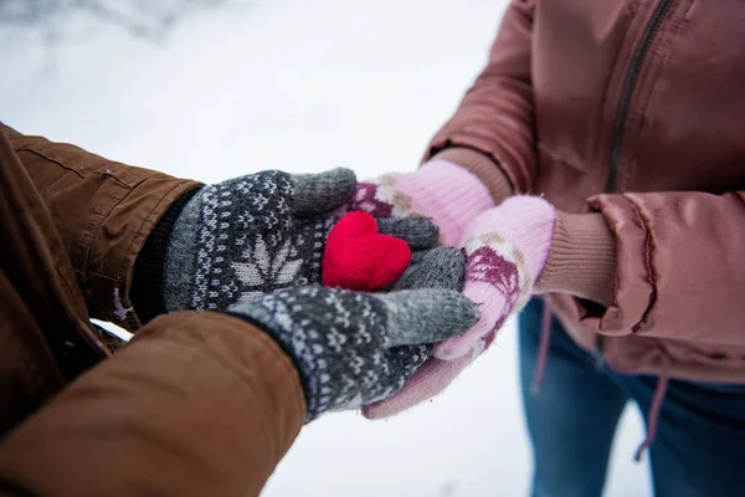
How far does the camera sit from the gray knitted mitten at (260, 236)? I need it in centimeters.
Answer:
47.1 centimeters
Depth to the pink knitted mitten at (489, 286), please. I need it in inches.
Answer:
17.4 inches
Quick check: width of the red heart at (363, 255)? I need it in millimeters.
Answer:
61 millimeters
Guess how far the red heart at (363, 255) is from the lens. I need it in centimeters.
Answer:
45.6 centimeters
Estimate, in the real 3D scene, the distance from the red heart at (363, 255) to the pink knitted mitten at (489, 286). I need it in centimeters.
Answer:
9.1 centimeters
